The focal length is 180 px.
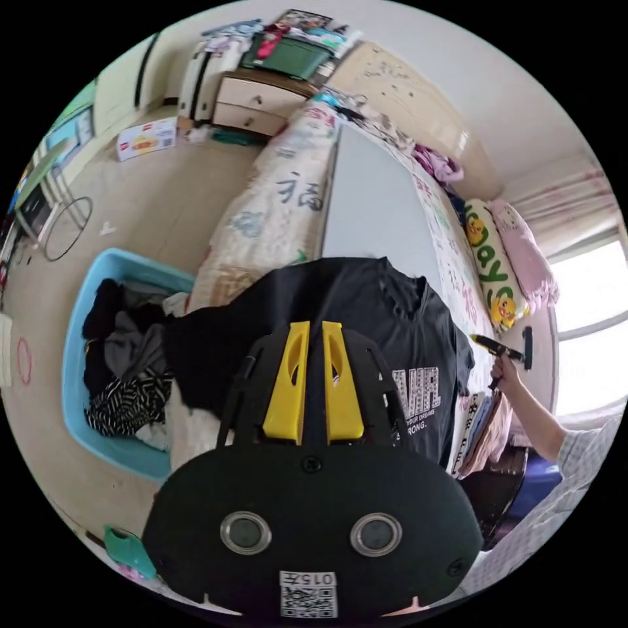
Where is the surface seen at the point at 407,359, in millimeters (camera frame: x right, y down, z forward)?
(211, 89, 387)

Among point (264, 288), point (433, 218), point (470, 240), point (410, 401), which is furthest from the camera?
point (470, 240)

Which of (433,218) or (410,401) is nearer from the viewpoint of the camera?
(410,401)

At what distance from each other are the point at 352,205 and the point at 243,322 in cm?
39.3

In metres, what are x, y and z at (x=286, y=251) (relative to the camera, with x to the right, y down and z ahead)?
(-0.054, -0.126, 0.321)

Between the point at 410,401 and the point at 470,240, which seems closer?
the point at 410,401

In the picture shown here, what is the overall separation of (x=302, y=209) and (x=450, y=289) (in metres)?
0.65

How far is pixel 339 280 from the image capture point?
0.34 m

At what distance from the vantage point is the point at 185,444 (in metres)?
0.19

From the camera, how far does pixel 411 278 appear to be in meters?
0.46

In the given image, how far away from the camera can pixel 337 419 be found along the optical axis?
6.6 centimetres

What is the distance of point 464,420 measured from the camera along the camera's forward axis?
54.5 cm

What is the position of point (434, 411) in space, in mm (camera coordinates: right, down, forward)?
(326, 247, 406)

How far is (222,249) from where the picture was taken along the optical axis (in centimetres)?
28.0

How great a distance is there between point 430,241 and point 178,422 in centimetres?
90.0

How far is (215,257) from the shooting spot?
0.900ft

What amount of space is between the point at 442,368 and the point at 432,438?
0.20 meters

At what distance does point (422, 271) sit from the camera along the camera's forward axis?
19.97 inches

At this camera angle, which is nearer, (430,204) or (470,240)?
(430,204)

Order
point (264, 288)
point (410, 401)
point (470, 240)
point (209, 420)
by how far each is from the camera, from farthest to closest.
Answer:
1. point (470, 240)
2. point (410, 401)
3. point (264, 288)
4. point (209, 420)

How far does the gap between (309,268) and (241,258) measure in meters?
0.12

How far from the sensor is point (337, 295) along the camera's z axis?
0.33 meters

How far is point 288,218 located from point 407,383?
0.44 meters
